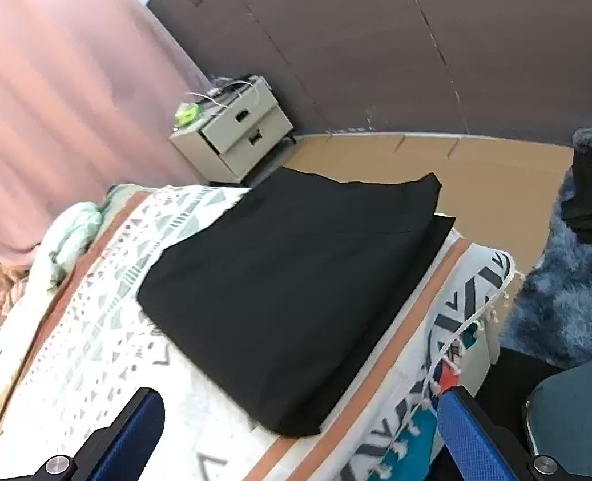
Tell me how far into the scene the shaggy blue rug @ (x=580, y=300) sits, measured from the camera. Looks like 22.0 inches.
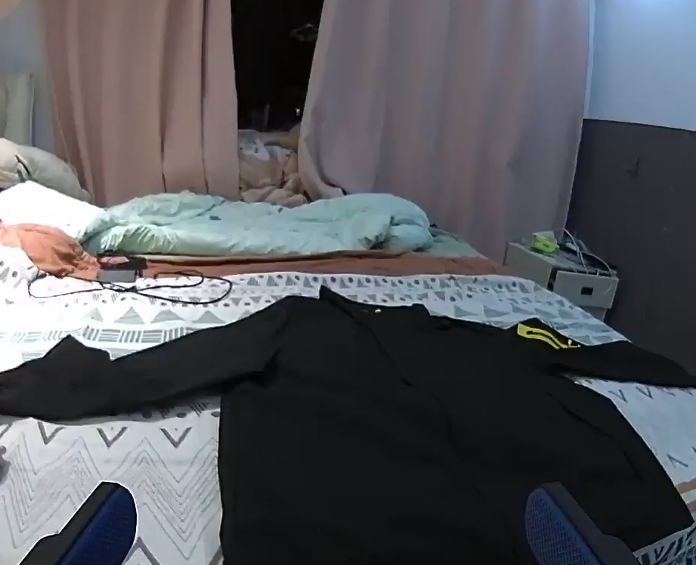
Tell me how far into the scene the mint duvet @ (x=264, y=225) sits, measured from the camera. Looks like 62.0 inches.
